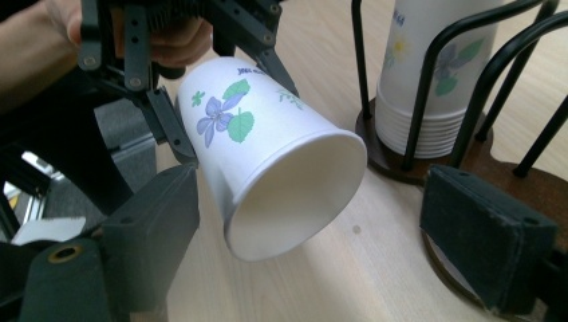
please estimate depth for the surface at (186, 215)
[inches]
3.2 in
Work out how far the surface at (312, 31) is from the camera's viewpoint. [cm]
40.2 cm
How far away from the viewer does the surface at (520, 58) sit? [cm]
17.1 cm
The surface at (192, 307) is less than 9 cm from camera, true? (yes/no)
no
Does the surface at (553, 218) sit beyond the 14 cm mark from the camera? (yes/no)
yes
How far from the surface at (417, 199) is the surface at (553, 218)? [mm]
79 mm
